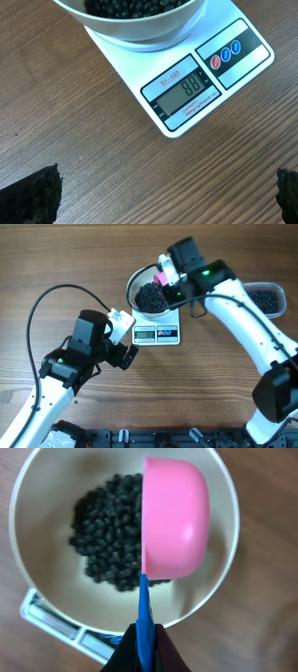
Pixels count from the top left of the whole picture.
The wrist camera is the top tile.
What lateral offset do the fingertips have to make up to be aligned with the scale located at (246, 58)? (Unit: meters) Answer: 0.078 right
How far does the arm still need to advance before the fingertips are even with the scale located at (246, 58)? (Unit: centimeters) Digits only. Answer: 17.6
